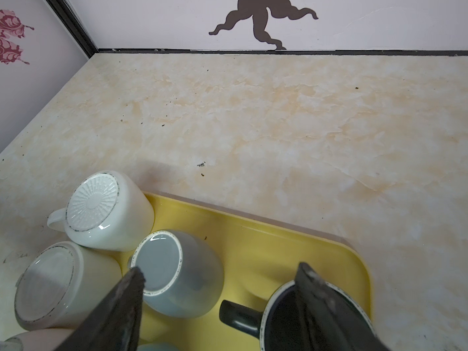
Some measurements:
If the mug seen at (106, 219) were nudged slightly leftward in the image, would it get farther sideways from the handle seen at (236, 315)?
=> Yes.
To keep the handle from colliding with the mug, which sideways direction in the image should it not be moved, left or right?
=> Left.
